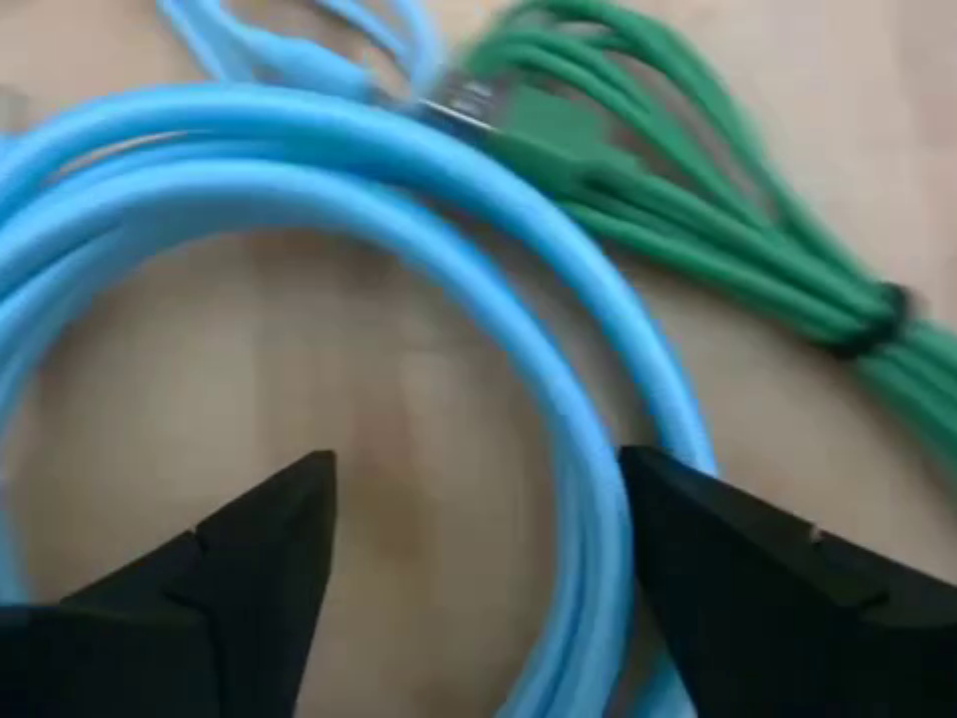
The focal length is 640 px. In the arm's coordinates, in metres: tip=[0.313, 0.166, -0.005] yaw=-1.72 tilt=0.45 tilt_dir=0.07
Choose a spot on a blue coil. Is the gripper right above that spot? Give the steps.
Blue coil: pixel (272, 220)
Spot straight below the gripper: (476, 470)
Offset right in the image ≈ -0.031 m
Offset up in the image ≈ 0.039 m
Image right, in the arm's axes = (cos(yaw), sin(yaw)) = (cos(-1.72), sin(-1.72)) = (-0.149, -0.989)
Image up, in the arm's axes = (-sin(yaw), cos(yaw)) = (0.989, -0.149)
Move = offset right * image right + offset up * image up = -0.031 * (-0.149, -0.989) + 0.039 * (0.989, -0.149) = (0.043, 0.025) m
Target = tip + move = (0.313, 0.166) + (0.043, 0.025) = (0.356, 0.191) m
Length of the move = sqrt(0.043^2 + 0.025^2) = 0.050 m
Lined up (within 0.02 m)? 0.050 >= 0.02, so no
